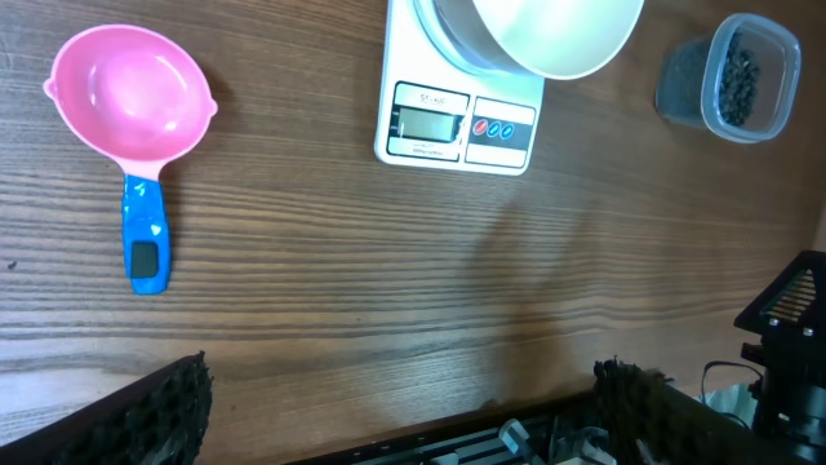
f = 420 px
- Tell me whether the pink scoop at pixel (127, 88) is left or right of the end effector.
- left
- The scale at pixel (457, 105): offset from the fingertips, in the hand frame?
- right 1.4 inches; up 0.7 inches; forward 10.9 inches
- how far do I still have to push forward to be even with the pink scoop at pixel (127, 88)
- 7.3 inches
